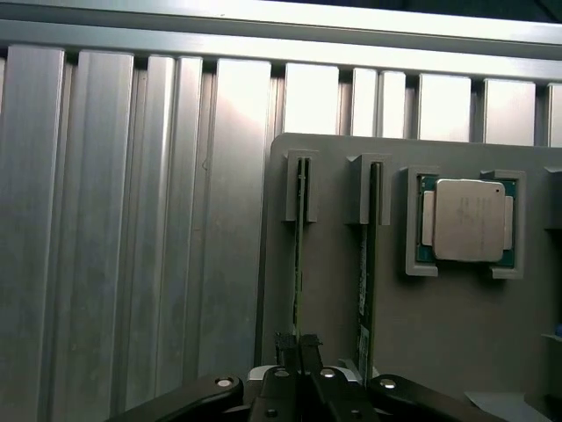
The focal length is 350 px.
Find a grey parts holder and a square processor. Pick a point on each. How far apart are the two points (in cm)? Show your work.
Grey parts holder: pixel (437, 324), depth ≈ 19.1 cm
Square processor: pixel (469, 217), depth ≈ 18.0 cm
Difference across the image ≈ 6.1 cm
Depth difference = 19.1 − 18.0 = 1.1 cm
Distance = √(difference across the image² + depth difference²) = √(6.1² + 1.1²) = 6.2 cm
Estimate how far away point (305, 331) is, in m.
0.189
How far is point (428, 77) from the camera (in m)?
0.204
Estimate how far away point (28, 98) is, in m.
0.195
